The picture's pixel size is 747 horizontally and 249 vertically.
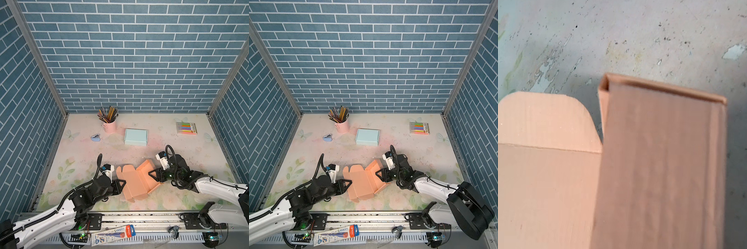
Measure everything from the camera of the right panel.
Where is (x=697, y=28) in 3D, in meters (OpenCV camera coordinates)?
(0.060, -0.069, 0.187)

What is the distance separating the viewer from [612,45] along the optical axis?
24.9 centimetres

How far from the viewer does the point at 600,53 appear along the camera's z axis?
0.849ft

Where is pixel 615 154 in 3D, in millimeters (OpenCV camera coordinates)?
(-2, 8, 66)

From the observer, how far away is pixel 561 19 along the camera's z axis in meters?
0.336

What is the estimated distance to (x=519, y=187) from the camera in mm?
175

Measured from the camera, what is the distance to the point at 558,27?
333 millimetres

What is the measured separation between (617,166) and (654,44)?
0.168m

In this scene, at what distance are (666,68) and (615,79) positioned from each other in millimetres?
130

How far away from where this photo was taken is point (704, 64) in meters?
0.173

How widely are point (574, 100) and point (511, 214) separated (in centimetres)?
9.0

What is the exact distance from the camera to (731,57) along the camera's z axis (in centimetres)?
16.1

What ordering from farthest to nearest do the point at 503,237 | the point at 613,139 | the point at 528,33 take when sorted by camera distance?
1. the point at 528,33
2. the point at 503,237
3. the point at 613,139

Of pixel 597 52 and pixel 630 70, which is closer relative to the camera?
pixel 630 70

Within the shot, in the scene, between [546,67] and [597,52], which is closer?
[597,52]

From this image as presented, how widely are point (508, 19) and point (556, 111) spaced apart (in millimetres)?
368

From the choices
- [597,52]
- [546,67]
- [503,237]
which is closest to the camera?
[503,237]

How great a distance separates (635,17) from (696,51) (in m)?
0.085

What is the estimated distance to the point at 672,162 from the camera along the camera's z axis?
0.065 m

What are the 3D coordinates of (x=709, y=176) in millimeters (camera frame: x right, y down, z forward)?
(25, 14, 64)

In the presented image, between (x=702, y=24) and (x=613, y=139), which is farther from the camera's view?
(x=702, y=24)

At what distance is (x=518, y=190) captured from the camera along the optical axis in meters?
0.175

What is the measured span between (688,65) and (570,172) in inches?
4.65
